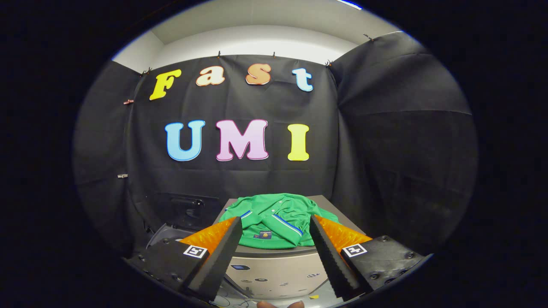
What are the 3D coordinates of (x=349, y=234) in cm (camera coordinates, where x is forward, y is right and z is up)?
(9.1, 6.1, -7.3)

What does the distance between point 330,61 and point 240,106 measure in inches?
41.13

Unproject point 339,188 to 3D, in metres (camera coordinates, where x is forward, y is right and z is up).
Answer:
(0.971, 0.463, -0.245)

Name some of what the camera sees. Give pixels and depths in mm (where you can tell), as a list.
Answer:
- washing machine [266,269]
- green shirt [274,222]: 289 mm

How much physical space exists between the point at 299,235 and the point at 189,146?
90.5cm

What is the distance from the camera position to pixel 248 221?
0.970 ft

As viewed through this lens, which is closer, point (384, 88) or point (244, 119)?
point (384, 88)

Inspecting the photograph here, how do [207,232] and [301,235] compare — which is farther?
[301,235]

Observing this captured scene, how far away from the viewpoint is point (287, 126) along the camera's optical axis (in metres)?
0.976

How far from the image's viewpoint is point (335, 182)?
100.5cm

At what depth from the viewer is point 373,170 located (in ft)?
2.352

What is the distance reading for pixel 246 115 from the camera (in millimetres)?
908

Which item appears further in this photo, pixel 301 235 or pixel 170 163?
pixel 170 163

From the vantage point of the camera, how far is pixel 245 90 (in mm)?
896

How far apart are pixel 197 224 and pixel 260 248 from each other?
439 mm

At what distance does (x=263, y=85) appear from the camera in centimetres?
92.7

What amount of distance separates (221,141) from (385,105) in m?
1.044

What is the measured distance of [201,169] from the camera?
32.96 inches
